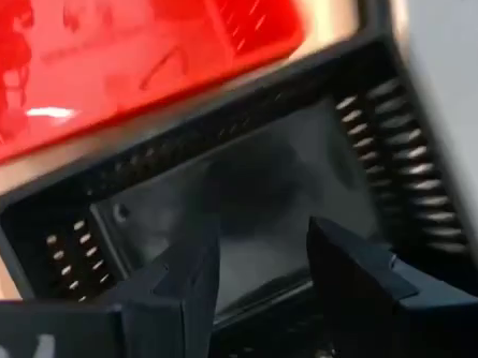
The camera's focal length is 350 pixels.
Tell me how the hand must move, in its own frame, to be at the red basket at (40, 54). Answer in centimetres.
The gripper should go 13.2 centimetres left, 4.6 centimetres up and 13.1 centimetres forward.
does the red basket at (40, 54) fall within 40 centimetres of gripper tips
yes
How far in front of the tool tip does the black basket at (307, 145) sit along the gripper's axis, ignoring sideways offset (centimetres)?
I'd say 13.4 centimetres.
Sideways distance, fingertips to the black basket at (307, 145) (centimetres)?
Around 3.8 centimetres right.
